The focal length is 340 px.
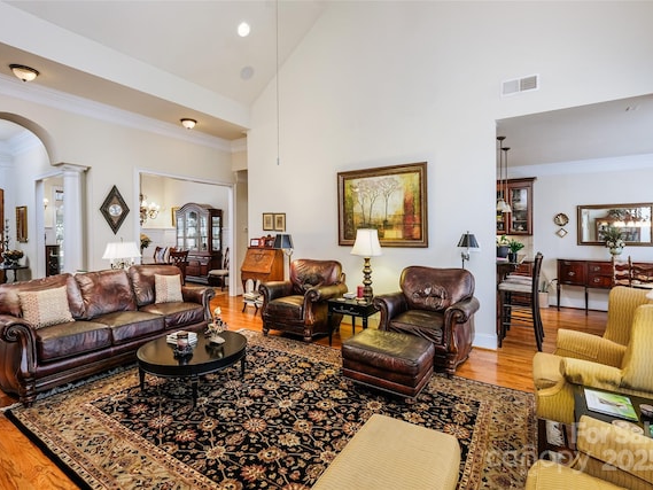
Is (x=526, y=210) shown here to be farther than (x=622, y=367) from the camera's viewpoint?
Yes

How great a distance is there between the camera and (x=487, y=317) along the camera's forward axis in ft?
14.0

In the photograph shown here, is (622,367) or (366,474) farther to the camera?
(622,367)

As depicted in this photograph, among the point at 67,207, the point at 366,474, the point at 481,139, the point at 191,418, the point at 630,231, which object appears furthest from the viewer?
the point at 630,231

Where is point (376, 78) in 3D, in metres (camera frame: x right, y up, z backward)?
(0.75, 2.47, -4.99)

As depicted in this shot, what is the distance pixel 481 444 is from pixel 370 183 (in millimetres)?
3646

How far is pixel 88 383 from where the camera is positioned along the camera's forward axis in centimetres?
320

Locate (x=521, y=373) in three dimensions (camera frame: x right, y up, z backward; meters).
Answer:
(2.00, -1.32, -3.46)

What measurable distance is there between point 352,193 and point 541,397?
12.2ft

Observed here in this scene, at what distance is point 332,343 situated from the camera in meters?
4.36

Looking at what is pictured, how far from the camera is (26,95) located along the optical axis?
4.54m

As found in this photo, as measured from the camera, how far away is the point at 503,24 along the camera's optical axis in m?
4.07

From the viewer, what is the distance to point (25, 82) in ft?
14.5

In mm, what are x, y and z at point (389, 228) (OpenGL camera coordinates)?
(930, 237, -4965)

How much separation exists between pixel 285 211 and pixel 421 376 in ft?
13.0

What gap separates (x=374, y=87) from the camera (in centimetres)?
502

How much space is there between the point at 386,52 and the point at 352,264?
3182 mm

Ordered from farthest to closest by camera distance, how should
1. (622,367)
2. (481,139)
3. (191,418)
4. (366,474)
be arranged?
(481,139) → (191,418) → (622,367) → (366,474)

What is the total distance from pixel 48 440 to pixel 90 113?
476 centimetres

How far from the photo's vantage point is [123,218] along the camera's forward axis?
5.56m

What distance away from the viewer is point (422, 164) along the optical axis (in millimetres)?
4602

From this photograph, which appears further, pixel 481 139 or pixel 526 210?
pixel 526 210

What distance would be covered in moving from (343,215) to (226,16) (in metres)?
3.32
